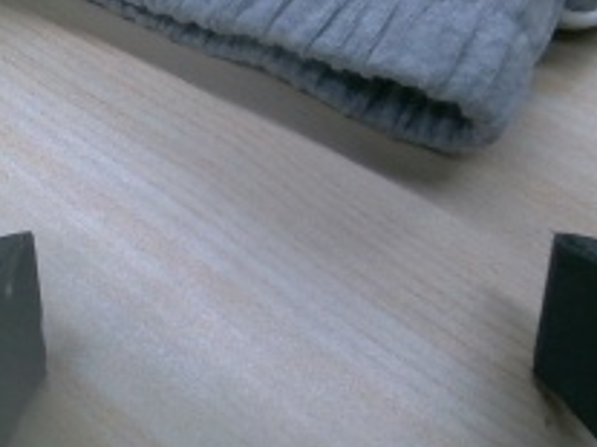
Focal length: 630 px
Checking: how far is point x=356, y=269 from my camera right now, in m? 0.111 m
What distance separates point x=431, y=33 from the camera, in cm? 10.9 cm
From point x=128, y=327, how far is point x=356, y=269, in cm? 4.0 cm
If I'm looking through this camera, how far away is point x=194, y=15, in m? 0.118 m
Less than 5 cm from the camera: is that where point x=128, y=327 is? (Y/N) N
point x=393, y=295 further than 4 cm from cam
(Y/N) Y
